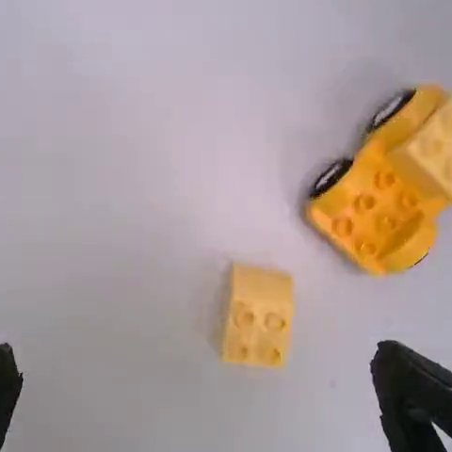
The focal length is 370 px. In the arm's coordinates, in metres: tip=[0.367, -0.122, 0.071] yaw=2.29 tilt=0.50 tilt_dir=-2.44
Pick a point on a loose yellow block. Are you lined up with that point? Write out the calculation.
Loose yellow block: at (258, 314)
Spot straight below the gripper: (196, 301)
Offset right in the picture ≈ 0.030 m
Offset up in the picture ≈ -0.004 m
Picture right, in the arm's axes = (cos(yaw), sin(yaw)) = (cos(2.29), sin(2.29)) = (-0.659, 0.752)
Picture up, in the arm's axes = (-sin(yaw), cos(yaw)) = (-0.752, -0.659)
Move = offset right · picture right + offset up · picture up = 0.030 · (-0.659, 0.752) + (-0.004) · (-0.752, -0.659) = (-0.017, 0.025) m
Target = tip + move = (0.367, -0.122) + (-0.017, 0.025) = (0.350, -0.097) m
Distance to move = √((-0.017)² + 0.025²) = 0.030 m
Lined up (within 0.02 m)? 0.030 ≥ 0.02, so no
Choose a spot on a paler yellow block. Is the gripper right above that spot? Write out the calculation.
Paler yellow block: at (449, 146)
Spot straight below the gripper: (196, 301)
Offset right in the picture ≈ 0.116 m
Offset up in the picture ≈ 0.075 m
Picture right, in the arm's axes = (cos(yaw), sin(yaw)) = (cos(2.29), sin(2.29)) = (-0.659, 0.752)
Picture up, in the arm's axes = (-sin(yaw), cos(yaw)) = (-0.752, -0.659)
Move = offset right · picture right + offset up · picture up = 0.116 · (-0.659, 0.752) + 0.075 · (-0.752, -0.659) = (-0.133, 0.038) m
Target = tip + move = (0.367, -0.122) + (-0.133, 0.038) = (0.234, -0.084) m
Distance to move = √((-0.133)² + 0.038²) = 0.138 m
Lined up (within 0.02 m)? 0.138 ≥ 0.02, so no
